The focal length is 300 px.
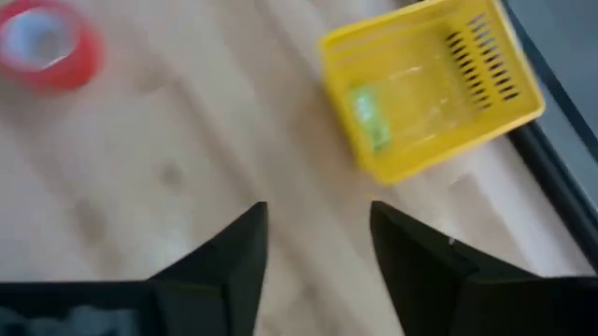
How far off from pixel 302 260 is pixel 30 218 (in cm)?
20.2

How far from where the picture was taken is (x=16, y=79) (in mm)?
224

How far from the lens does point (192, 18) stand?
25.0 centimetres

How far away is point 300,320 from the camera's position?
0.240m

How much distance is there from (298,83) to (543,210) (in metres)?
0.263

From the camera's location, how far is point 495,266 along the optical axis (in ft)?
0.206

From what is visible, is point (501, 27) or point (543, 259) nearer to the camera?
point (501, 27)

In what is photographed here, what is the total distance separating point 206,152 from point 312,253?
118 mm

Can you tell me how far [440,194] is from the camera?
0.271 meters

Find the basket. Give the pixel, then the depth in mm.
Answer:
(434, 89), 273 mm

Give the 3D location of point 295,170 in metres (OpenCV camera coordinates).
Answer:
(-0.002, 0.002, 0.252)

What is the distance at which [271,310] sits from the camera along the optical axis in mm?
237

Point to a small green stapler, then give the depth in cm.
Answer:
(368, 118), 25.3 cm

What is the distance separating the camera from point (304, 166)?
0.253 metres

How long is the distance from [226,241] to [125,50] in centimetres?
23.3

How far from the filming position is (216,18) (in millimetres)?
253

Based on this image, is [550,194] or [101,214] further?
[550,194]

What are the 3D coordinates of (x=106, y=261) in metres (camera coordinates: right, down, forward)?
(-0.141, 0.069, 0.222)
